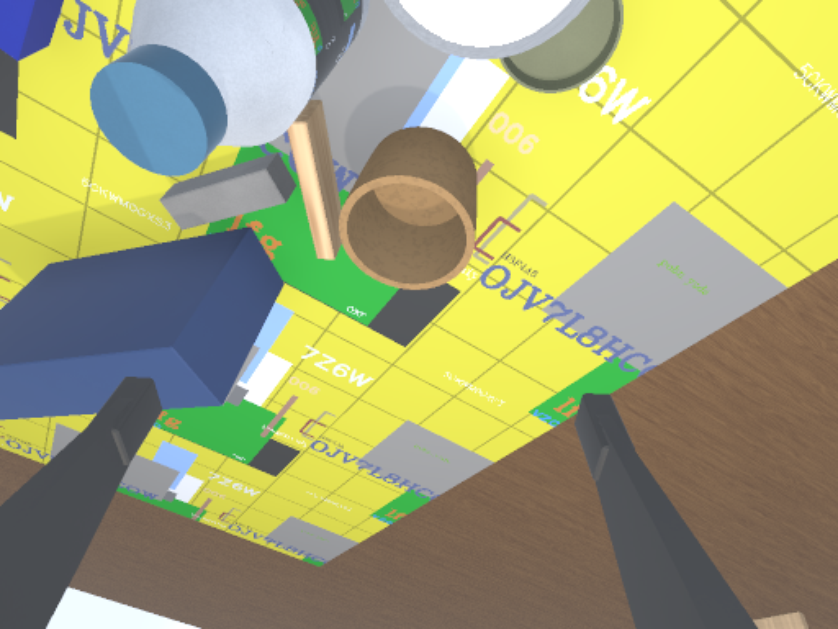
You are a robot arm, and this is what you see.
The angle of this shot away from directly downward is 45°.
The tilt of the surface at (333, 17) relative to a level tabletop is 90°.
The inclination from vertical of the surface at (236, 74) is 27°.
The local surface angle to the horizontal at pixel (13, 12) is 0°.
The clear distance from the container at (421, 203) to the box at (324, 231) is 17 millimeters.
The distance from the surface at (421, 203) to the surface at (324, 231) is 57 millimeters.
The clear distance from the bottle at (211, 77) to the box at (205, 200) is 58 millimeters.
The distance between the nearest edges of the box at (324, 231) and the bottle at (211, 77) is 22 millimeters.
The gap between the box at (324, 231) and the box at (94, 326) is 49 millimeters.
